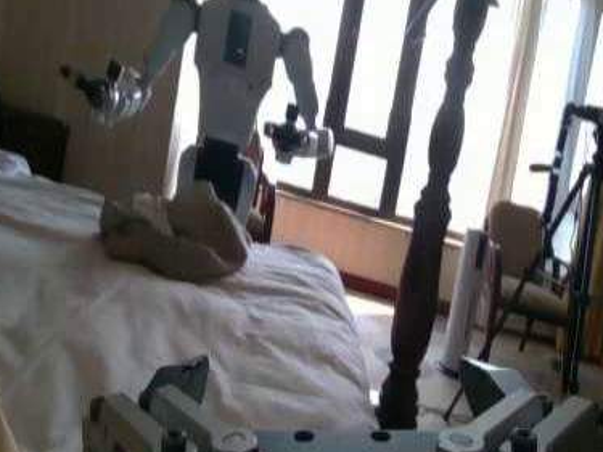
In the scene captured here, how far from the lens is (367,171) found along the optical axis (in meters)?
4.669

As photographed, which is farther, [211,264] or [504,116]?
[504,116]

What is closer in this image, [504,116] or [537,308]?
[537,308]

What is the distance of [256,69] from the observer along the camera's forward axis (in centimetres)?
181.1

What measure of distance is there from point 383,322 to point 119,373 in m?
3.209

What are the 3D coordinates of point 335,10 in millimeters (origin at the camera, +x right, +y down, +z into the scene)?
(295, -1422, 4531)

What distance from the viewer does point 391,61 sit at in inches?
182.13

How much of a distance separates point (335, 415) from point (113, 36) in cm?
319.5

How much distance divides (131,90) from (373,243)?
117.45 inches

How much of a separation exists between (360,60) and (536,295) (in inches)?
82.81

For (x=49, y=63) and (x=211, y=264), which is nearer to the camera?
(x=211, y=264)

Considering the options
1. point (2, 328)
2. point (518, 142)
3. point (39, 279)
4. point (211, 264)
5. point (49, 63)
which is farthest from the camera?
point (518, 142)

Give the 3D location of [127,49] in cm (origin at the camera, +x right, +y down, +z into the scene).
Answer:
(-113.7, -87.0, 337.8)

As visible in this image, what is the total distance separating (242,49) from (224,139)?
0.246m

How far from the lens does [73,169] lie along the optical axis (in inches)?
132.69

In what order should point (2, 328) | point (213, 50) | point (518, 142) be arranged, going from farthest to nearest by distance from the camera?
point (518, 142), point (213, 50), point (2, 328)

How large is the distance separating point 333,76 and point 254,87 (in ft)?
9.403

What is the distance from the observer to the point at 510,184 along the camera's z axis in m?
4.404

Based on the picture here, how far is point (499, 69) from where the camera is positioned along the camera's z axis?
14.551 ft

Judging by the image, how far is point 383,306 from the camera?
13.629 feet

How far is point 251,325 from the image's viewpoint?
89.1 cm

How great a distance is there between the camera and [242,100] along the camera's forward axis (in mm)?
1824

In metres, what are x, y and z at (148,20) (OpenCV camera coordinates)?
(-0.999, -1.011, 3.370)
